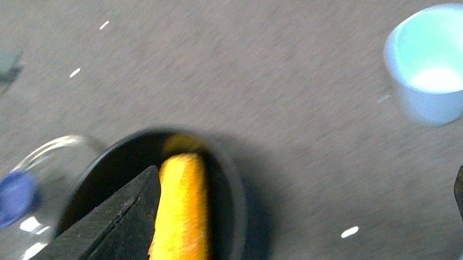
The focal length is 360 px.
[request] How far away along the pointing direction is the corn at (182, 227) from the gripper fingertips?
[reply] 12.7 centimetres.
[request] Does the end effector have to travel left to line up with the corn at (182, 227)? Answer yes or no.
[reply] Yes.
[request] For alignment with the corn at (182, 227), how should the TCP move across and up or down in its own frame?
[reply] Left by 8.2 centimetres and down by 17.6 centimetres.
